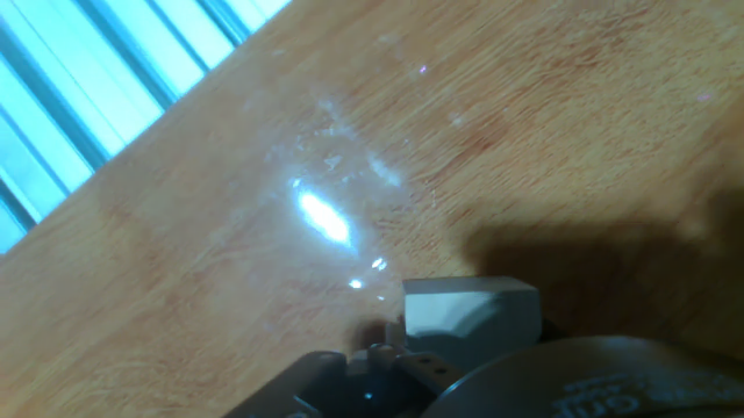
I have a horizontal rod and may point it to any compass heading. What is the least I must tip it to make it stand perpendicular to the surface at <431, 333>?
89 deg
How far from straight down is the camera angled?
4 deg
